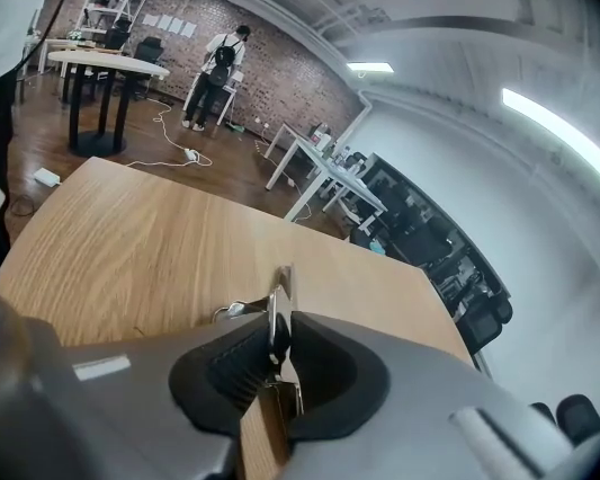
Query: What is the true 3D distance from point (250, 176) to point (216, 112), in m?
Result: around 1.934 m
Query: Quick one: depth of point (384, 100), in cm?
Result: around 225.4 cm
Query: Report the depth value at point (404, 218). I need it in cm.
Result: around 242.3 cm
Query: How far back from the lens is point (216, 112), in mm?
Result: around 2387 mm
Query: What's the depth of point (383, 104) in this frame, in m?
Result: around 2.651 m
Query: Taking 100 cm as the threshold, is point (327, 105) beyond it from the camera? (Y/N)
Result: Y
